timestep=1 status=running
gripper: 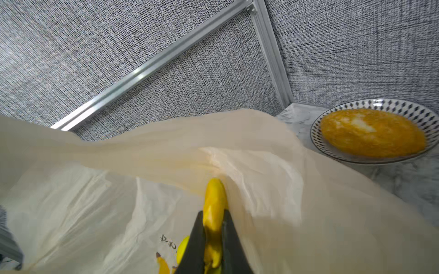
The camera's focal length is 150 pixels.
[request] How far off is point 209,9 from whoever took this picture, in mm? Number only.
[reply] 499
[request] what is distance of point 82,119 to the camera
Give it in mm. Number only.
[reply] 454
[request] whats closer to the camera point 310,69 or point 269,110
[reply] point 310,69
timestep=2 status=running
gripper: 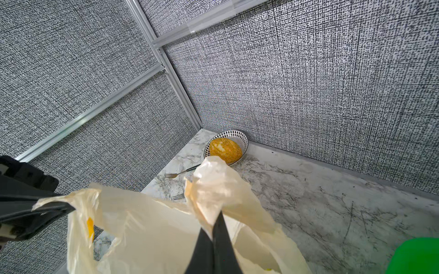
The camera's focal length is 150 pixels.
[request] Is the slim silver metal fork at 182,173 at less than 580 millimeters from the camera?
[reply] No
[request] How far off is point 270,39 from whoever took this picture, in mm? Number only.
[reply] 383
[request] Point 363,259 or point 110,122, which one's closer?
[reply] point 363,259
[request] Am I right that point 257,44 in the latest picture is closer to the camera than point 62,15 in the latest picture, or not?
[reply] Yes
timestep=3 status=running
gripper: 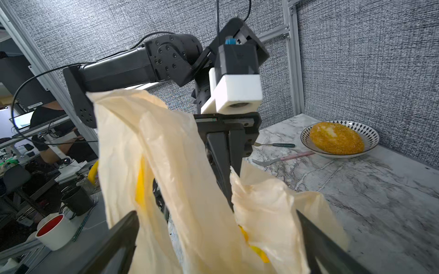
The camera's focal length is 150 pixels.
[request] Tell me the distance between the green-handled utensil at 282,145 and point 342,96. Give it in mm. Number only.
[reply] 280
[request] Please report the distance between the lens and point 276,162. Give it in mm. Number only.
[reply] 590
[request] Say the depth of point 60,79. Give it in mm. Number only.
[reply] 671
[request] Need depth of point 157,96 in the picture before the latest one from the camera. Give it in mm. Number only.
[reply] 784
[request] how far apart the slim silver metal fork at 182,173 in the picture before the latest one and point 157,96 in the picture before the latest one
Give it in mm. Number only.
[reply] 385
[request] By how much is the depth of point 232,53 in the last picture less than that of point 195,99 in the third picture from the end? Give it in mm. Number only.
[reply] 450
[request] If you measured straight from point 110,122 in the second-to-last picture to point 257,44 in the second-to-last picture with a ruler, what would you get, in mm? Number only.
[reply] 657
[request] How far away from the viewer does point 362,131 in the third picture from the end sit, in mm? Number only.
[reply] 318
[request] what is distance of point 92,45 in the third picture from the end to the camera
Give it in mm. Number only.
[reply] 432
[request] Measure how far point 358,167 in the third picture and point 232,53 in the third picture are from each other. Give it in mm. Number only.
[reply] 552
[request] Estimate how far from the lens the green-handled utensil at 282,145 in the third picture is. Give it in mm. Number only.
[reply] 655
